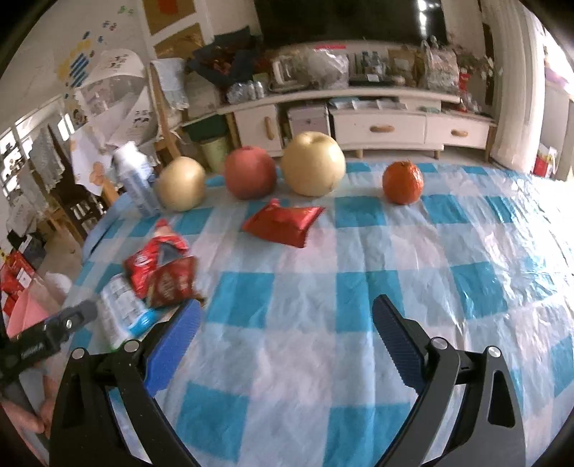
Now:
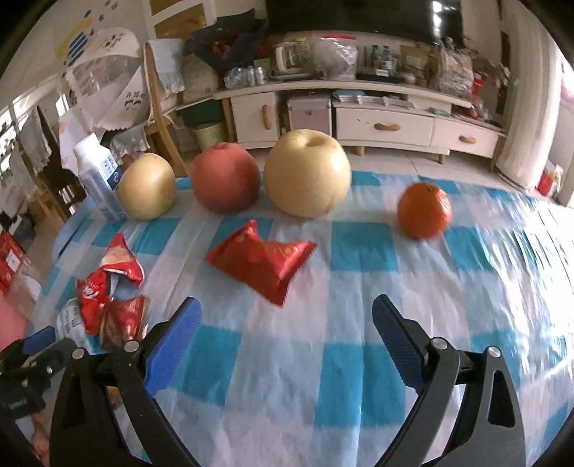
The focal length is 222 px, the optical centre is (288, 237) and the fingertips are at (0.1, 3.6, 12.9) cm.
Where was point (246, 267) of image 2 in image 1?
[275, 228]
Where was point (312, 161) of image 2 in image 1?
[316, 154]
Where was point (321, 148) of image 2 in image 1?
[322, 144]
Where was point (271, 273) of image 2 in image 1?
[294, 228]
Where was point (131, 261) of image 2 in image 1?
[176, 236]
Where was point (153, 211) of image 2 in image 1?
[188, 204]
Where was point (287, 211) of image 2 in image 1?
[299, 192]
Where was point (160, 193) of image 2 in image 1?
[194, 189]
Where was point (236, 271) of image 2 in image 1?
[267, 233]
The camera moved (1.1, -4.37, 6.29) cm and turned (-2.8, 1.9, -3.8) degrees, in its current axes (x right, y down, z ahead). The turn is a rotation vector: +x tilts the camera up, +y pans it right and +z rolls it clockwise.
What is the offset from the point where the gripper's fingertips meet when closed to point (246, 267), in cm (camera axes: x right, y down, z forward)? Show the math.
Same point in image 1: (275, 228)
Lens distortion: small
Corrected for the turn = (275, 228) rotated by (2.8, -1.9, 3.8) degrees = (269, 216)
Disparity in y = 216 - 267 = -51 px
Pixels from centre = 216 - 237 = -21 px
Depth = (focal length * move down - pixels from centre * move ahead) / disparity = (222 * (-4.37) - (-21) * 6.29) / (-51) = (-970.14 - (-132.09)) / (-51) = -838.05 / (-51) = 16.4 cm
Right of the camera = (x - centre x) * depth / focal length = (246 - 288) * 16.4 / 222 = -3.1 cm
Down from the camera = (y - centre y) * depth / focal length = (267 - 237) * 16.4 / 222 = 2.2 cm
From the fingertips = (right, down, depth) - fingertips = (-3.1, 2.2, 16.4) - (0.1, 3.6, 12.9) = (-3.2, -1.4, 3.5) cm
If I closed now, would that point be between the fingertips? no
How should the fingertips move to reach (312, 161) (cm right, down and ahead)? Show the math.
Same point in image 1: (316, 154)
Lens distortion: too large to triangulate
Depth ≈ 16.4 cm
Right of the camera ≈ 1.8 cm
Down from the camera ≈ -5.9 cm
From the fingertips = (right, down, depth) - fingertips = (1.8, -5.9, 16.4) - (0.1, 3.6, 12.9) = (1.7, -9.5, 3.5) cm
If I closed now, would that point be between the fingertips? no
